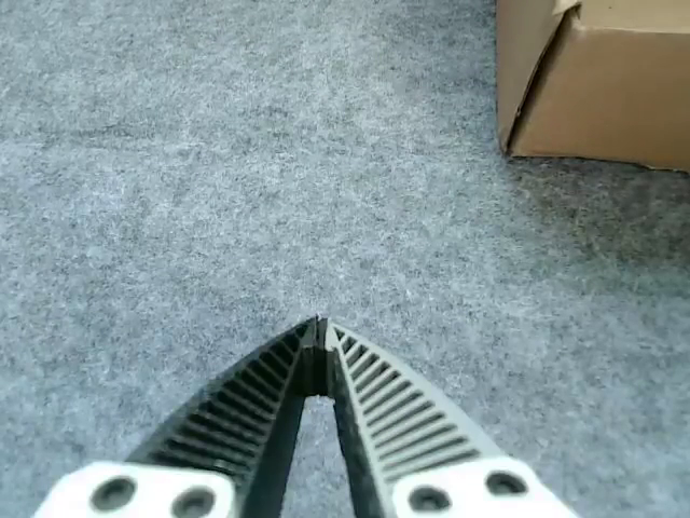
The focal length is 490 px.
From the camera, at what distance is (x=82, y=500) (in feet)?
0.219

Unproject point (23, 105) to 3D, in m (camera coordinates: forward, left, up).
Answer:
(0.200, 0.132, 0.063)

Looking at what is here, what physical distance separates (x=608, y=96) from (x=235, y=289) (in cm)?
12.9

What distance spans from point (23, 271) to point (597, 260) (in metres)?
0.197

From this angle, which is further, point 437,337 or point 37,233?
point 37,233

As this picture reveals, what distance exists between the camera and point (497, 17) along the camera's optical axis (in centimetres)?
19.5

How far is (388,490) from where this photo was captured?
7.4 cm

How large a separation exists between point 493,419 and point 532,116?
9.3 centimetres

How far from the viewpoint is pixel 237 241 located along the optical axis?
17.1cm

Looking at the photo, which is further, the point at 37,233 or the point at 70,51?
the point at 70,51

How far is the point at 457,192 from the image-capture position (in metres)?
0.172

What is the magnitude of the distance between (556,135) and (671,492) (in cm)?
11.1

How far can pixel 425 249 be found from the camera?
0.540ft

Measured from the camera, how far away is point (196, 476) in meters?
0.072

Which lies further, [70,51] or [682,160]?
[70,51]

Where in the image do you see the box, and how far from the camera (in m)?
(582, 97), 0.141 m

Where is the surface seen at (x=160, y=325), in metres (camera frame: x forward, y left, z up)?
(0.162, 0.062, -0.022)

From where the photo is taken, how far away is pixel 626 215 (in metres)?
0.165
